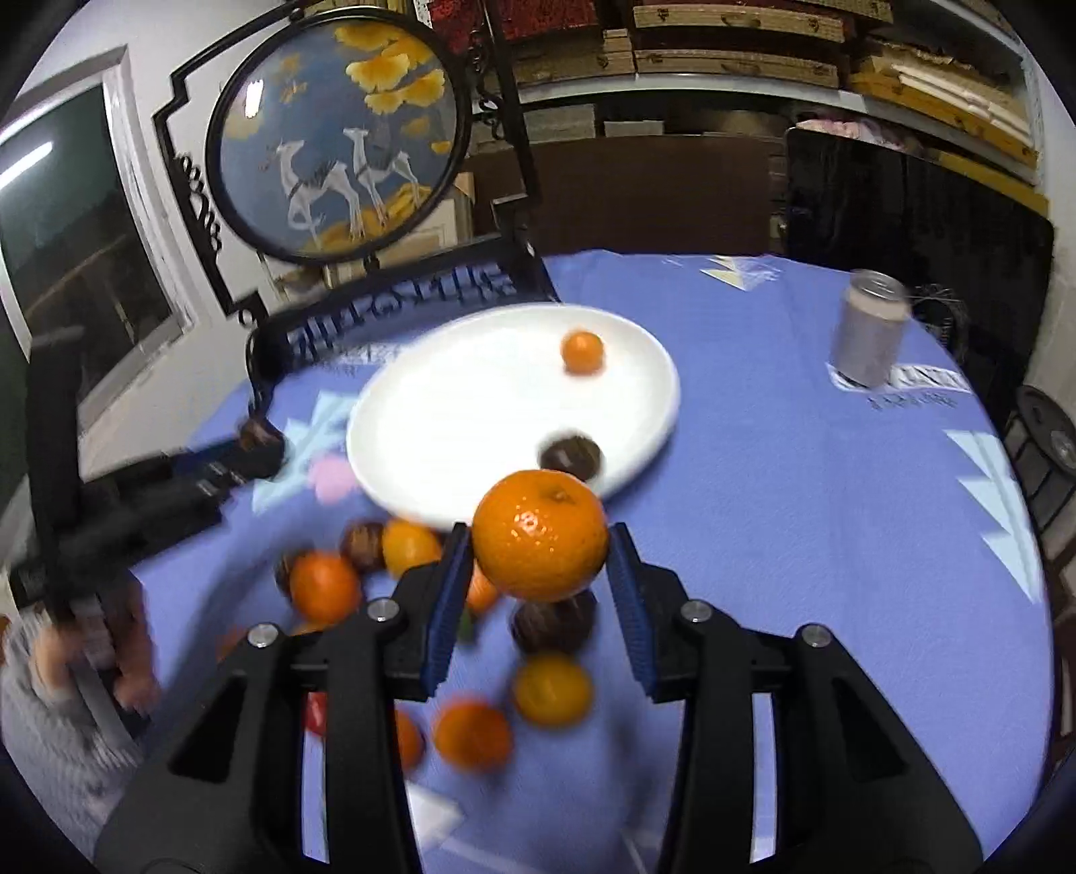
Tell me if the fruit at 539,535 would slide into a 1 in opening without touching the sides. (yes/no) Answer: no
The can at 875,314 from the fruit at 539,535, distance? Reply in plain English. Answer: Just about 12.5 in.
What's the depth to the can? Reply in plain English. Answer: Roughly 9.3 in.
